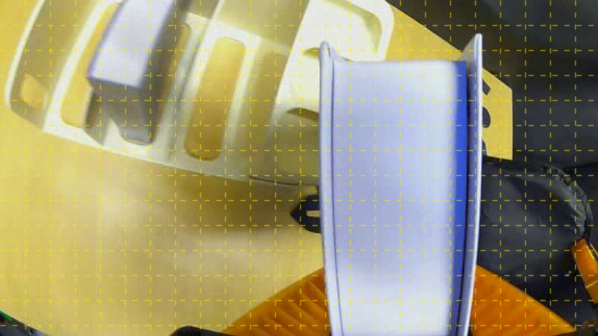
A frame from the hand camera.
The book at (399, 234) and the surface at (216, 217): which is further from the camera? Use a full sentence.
Of the book at (399, 234) and the surface at (216, 217), the one farther from the camera is the surface at (216, 217).
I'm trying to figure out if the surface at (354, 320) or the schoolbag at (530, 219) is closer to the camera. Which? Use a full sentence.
Of the surface at (354, 320) and the schoolbag at (530, 219), the camera is closer to the surface at (354, 320).
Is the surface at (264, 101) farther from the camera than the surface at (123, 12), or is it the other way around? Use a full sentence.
Between the surface at (264, 101) and the surface at (123, 12), the one lying at greater depth is the surface at (264, 101).
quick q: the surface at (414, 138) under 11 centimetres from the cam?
yep
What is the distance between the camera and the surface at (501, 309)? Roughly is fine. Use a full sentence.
In camera coordinates, the surface at (501, 309) has a depth of 9 centimetres.
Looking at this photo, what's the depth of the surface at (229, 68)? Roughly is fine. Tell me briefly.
The camera depth at the surface at (229, 68) is 41 centimetres.
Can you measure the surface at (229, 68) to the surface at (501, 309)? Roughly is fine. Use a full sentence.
The distance from the surface at (229, 68) to the surface at (501, 309) is 41 centimetres.
